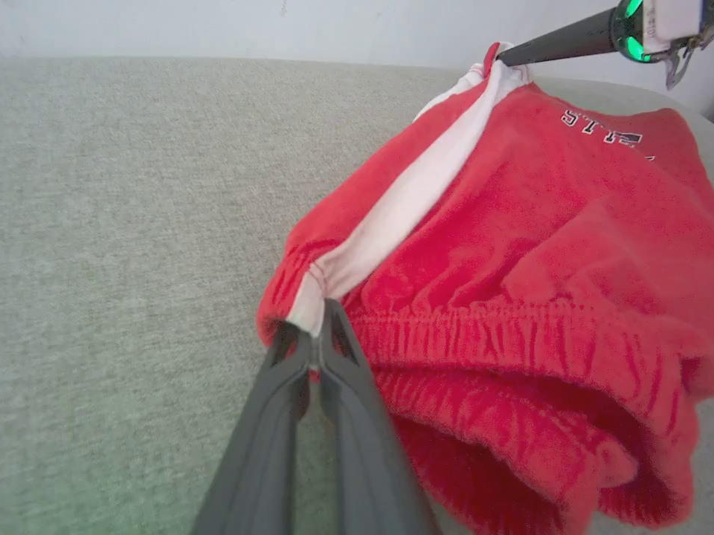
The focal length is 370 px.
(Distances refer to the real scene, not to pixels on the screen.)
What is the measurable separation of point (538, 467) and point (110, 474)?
10.0 centimetres

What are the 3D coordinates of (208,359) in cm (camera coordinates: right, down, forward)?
(-4.3, 2.7, 10.5)

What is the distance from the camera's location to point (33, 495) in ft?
0.250

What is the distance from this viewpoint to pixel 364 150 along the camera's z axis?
0.624ft

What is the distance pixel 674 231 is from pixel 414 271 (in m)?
0.140

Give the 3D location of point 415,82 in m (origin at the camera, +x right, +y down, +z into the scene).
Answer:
(0.044, -0.139, 0.277)

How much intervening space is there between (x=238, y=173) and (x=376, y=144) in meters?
0.078

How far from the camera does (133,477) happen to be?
0.275 ft

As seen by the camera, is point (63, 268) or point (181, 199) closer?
point (63, 268)

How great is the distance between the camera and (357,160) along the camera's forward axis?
183 mm

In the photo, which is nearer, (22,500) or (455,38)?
(22,500)

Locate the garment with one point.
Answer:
[521, 246]

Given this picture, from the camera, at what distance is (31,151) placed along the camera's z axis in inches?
5.40

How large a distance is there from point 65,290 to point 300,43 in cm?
37.9

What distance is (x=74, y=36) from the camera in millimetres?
300

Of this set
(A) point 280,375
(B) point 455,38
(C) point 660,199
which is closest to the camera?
(A) point 280,375

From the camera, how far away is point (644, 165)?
215 mm

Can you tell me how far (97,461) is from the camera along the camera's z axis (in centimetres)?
8.3
